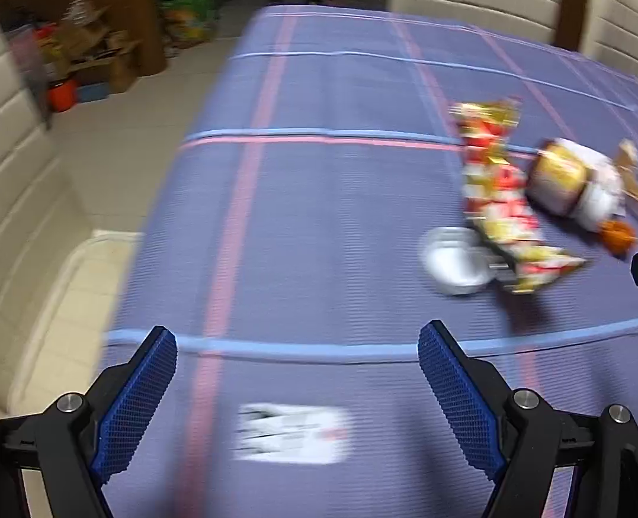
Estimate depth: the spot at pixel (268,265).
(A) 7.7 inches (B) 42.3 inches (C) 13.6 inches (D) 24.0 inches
(A) 7.7 inches
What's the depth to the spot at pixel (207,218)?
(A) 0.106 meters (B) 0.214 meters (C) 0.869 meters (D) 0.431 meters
(B) 0.214 meters
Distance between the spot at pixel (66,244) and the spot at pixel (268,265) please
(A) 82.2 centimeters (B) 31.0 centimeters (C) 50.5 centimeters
(C) 50.5 centimeters
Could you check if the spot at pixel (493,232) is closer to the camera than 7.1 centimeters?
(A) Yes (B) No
(B) No
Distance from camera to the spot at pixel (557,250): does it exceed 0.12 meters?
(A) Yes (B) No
(A) Yes
